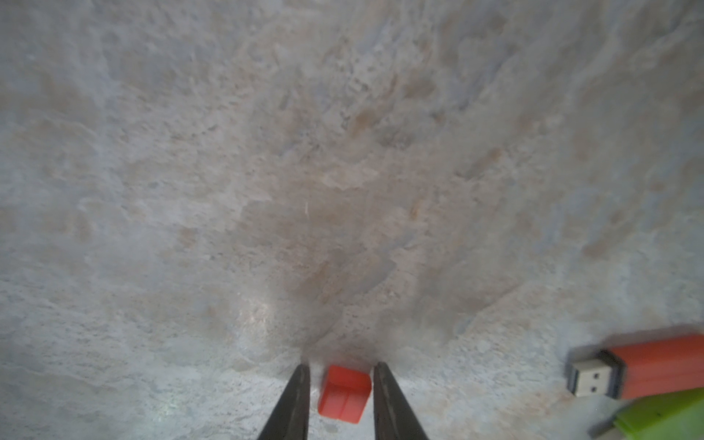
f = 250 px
tool-frame move to the red cap: 0mm to the right, 1mm down and 7mm back
